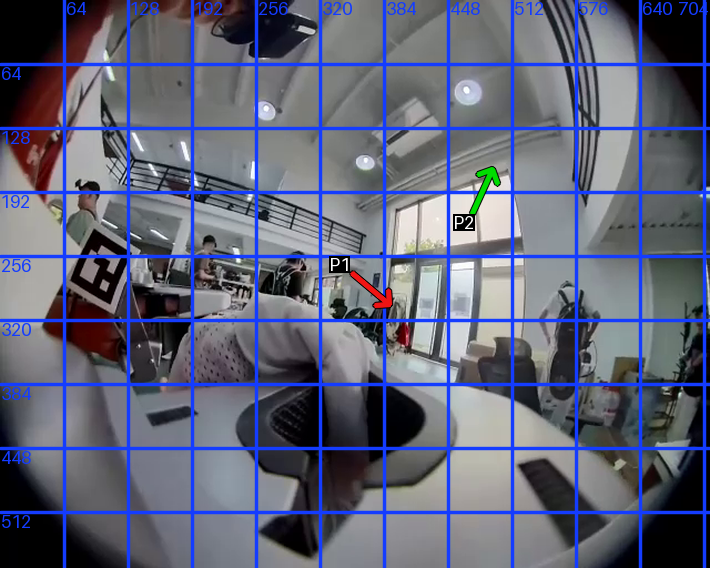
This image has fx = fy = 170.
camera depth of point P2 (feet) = 9.1
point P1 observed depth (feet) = 14.2
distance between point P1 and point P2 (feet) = 13.8
